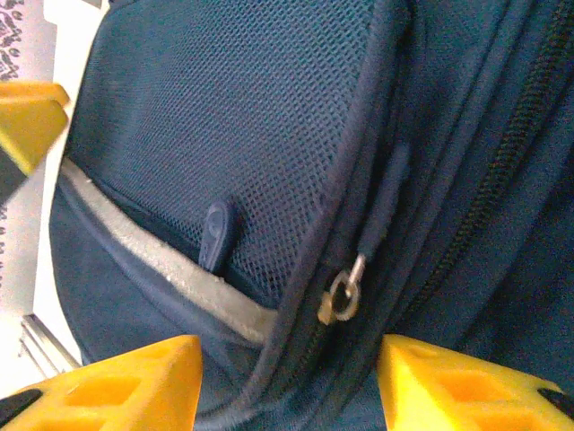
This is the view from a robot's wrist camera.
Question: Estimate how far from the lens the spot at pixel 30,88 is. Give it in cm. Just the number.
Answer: 23.5

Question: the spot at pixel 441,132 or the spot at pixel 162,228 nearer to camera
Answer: spot at pixel 441,132

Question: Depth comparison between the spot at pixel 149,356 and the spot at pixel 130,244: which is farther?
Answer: spot at pixel 130,244

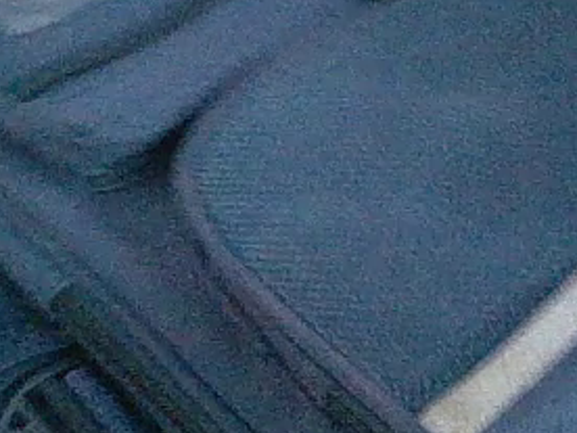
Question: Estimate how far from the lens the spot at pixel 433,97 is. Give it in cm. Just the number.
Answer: 21.2

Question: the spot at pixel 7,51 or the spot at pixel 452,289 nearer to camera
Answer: spot at pixel 452,289

